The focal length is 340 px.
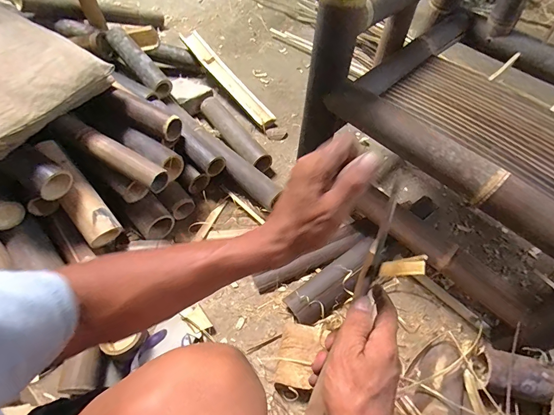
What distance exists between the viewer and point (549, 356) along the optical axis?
0.625 m

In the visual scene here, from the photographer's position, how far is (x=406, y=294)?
2.523 feet

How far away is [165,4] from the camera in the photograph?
4.632 feet

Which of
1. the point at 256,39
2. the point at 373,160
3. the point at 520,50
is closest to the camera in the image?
the point at 373,160

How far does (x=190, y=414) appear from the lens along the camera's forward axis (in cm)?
21.0

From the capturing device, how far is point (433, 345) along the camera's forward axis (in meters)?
0.663

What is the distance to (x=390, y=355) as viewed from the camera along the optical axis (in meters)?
0.306

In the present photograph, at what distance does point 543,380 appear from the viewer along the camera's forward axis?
59.6 cm

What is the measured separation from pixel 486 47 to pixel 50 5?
125.5cm

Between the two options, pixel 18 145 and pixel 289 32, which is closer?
pixel 18 145

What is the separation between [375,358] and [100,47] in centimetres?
113.6

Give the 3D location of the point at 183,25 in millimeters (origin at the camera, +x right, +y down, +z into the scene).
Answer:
(-373, -730, 1369)

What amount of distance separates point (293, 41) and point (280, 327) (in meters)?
1.081

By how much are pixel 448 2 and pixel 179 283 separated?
91.1 centimetres

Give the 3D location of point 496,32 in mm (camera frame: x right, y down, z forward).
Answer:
(505, -404, 786)

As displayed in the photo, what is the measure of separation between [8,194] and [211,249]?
587 mm

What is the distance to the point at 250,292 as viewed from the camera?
75.0 cm

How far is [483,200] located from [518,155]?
137 millimetres

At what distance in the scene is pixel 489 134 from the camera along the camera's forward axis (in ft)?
2.009

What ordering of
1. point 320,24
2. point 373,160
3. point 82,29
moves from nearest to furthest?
point 373,160, point 320,24, point 82,29

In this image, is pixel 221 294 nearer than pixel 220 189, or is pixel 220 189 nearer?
pixel 221 294

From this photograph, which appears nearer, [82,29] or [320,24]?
[320,24]

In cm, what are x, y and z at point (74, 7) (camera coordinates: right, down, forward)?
(-65.9, -65.0, 111.1)
